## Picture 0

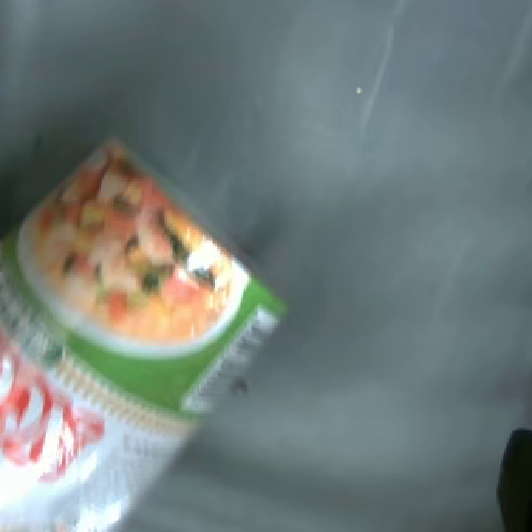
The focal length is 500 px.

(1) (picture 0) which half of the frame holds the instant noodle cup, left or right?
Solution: left
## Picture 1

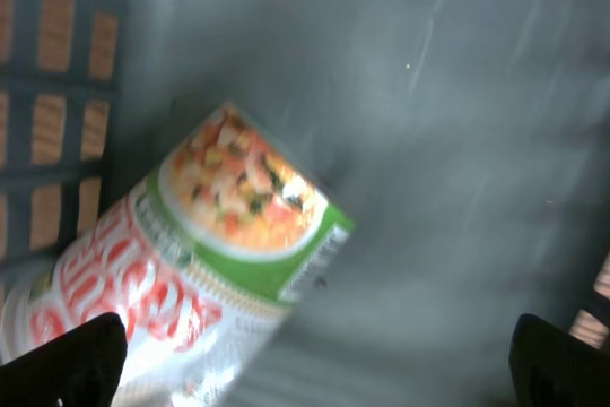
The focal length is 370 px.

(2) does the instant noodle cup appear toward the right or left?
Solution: left
